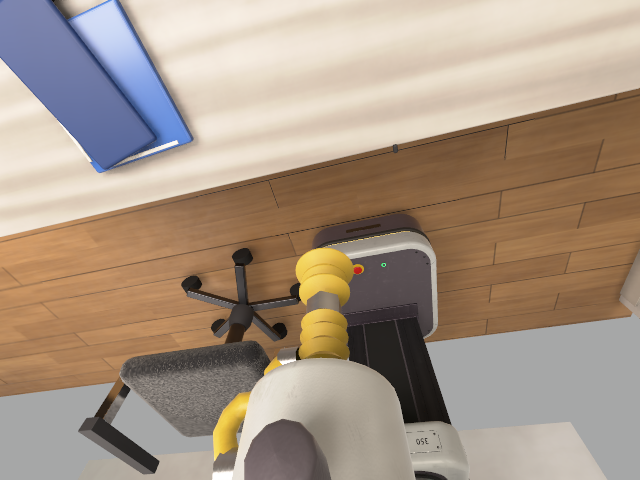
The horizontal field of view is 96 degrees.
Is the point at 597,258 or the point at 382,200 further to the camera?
the point at 597,258

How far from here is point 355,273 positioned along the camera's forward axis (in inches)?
42.63

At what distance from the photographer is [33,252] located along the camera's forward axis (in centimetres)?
139.8

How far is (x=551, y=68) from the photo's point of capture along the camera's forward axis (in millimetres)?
280

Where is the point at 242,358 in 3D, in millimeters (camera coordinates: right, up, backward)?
(-242, -369, -900)

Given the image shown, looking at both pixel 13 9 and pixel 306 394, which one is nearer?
pixel 306 394

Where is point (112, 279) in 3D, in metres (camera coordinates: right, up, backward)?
(-1.067, -0.203, -1.484)

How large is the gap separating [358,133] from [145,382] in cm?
108.1

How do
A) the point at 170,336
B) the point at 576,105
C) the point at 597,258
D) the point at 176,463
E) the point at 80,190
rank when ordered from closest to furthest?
1. the point at 80,190
2. the point at 576,105
3. the point at 597,258
4. the point at 170,336
5. the point at 176,463

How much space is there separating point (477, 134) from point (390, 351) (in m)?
0.86

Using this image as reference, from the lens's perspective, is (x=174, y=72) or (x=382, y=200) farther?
(x=382, y=200)

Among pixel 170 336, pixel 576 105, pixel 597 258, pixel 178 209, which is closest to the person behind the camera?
pixel 576 105

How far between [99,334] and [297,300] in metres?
1.30

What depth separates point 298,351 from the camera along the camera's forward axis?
9.5 cm

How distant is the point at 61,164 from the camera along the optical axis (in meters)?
0.35

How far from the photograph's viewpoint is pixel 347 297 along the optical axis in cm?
11.3

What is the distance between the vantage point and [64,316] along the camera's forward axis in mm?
1654

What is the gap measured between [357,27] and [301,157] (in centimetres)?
13.4

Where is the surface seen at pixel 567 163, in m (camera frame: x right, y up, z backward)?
(0.937, 0.290, -1.093)

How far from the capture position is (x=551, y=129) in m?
1.03

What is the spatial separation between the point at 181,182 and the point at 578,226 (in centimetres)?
156.2

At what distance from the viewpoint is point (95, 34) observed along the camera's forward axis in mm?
267

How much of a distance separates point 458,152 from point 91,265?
5.746ft
